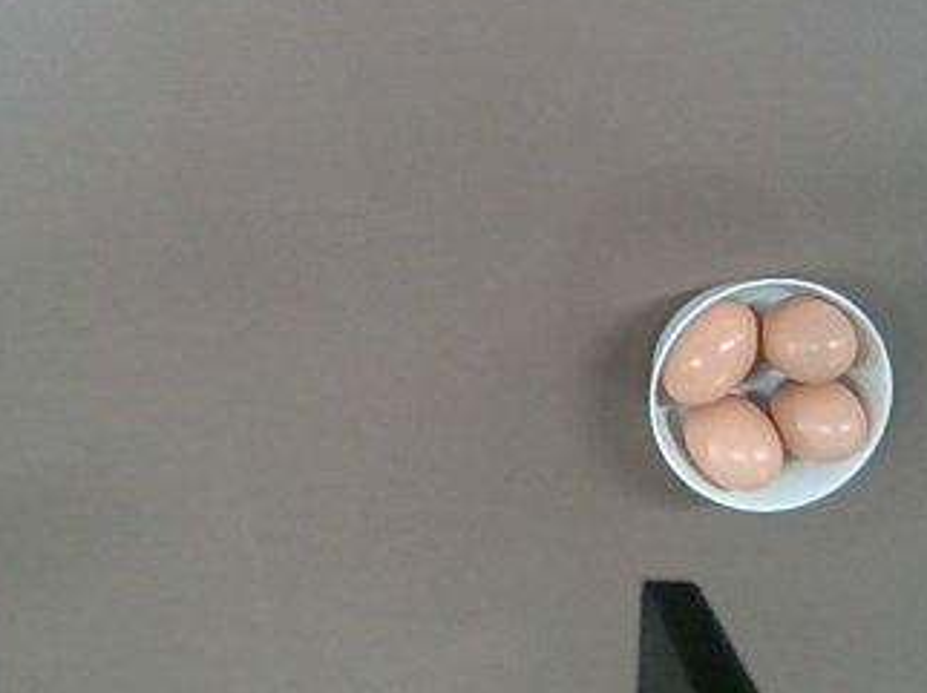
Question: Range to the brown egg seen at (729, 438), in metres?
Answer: That's 0.539 m.

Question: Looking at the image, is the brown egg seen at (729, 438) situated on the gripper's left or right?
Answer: Easy: right.

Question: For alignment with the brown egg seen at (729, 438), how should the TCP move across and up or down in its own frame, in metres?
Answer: It's 0.176 m right and 0.100 m down.

